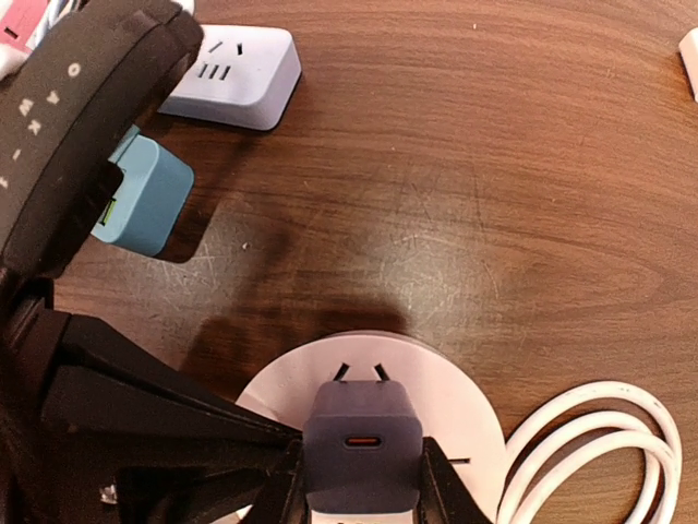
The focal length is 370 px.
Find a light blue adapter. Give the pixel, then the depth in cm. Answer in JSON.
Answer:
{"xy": [147, 197], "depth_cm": 13.8}

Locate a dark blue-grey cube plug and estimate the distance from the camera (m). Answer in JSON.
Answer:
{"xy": [362, 445], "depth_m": 0.079}

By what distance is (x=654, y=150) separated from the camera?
0.471 feet

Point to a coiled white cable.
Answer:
[600, 448]

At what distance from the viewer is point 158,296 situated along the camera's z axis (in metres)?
0.158

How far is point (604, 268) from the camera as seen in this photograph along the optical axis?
0.139m

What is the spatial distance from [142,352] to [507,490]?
144mm

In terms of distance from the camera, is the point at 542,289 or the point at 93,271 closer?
the point at 542,289

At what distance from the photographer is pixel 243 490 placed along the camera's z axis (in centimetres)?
9.2

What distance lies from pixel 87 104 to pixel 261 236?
117 millimetres

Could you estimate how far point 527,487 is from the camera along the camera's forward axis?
0.416ft

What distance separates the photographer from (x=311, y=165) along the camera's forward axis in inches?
6.29

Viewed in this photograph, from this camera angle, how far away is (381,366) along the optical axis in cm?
11.5

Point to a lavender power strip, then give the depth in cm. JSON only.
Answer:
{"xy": [235, 71], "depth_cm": 14.1}

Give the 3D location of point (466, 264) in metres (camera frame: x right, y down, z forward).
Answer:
(0.045, 0.002, 0.146)

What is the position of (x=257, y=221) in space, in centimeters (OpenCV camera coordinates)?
(-4.2, -1.7, 15.8)

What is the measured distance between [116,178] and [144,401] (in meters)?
0.050

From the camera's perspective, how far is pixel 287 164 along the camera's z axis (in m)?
0.161

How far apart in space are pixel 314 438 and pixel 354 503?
2.1cm

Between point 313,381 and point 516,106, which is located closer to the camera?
point 313,381

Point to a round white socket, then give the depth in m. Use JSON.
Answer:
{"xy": [459, 393], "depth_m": 0.111}
